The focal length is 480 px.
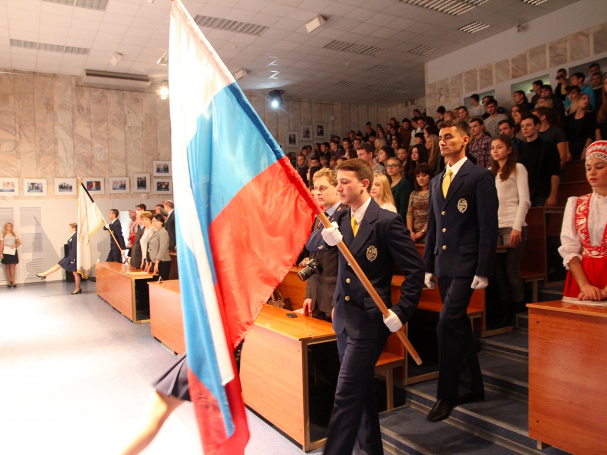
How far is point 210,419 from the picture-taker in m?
1.77

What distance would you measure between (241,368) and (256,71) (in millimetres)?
10899

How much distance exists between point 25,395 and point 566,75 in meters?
9.72

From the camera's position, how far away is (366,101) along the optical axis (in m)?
17.3

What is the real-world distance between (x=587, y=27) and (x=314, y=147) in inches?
356

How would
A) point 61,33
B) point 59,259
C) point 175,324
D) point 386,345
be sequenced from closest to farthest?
point 386,345, point 175,324, point 61,33, point 59,259

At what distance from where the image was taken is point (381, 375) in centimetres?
365

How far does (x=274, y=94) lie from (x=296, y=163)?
264 cm

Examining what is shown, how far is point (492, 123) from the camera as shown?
8.64 m

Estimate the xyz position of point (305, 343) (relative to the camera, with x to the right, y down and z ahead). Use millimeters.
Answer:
(14, 750, 3111)

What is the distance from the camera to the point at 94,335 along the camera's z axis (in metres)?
6.85

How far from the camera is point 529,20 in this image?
1030cm

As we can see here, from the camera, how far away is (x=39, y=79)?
1327cm

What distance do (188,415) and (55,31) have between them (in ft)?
31.5

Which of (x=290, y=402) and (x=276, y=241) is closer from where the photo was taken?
(x=276, y=241)

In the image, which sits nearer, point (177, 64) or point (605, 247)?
point (177, 64)

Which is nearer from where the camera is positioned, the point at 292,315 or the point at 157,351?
the point at 292,315

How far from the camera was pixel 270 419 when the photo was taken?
3.51m

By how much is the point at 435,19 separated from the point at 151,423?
10.0m

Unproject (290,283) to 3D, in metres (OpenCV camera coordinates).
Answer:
(-0.14, 0.60, 5.12)

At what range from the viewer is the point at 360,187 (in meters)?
2.67

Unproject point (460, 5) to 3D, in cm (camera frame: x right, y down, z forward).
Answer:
(307, -436, 941)

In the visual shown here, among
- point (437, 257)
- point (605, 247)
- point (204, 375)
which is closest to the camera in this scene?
point (204, 375)
